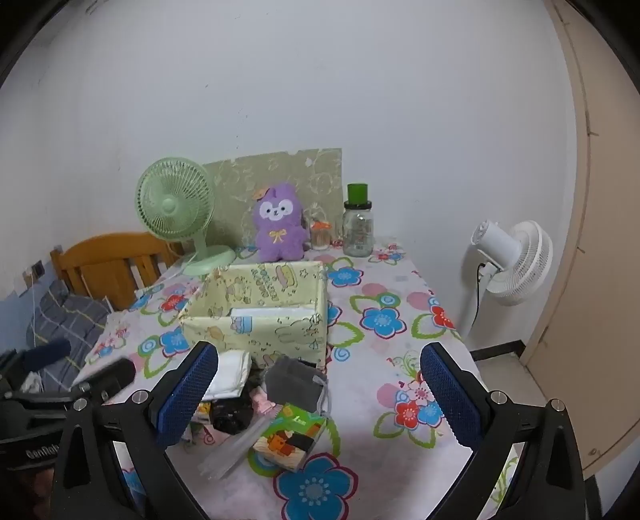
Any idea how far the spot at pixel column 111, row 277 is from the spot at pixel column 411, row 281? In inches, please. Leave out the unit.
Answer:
44.2
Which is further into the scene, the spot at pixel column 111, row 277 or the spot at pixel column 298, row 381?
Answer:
spot at pixel column 111, row 277
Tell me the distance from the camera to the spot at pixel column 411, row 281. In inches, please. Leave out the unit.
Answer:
20.2
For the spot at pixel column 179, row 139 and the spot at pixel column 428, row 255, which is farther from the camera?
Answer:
spot at pixel column 428, row 255
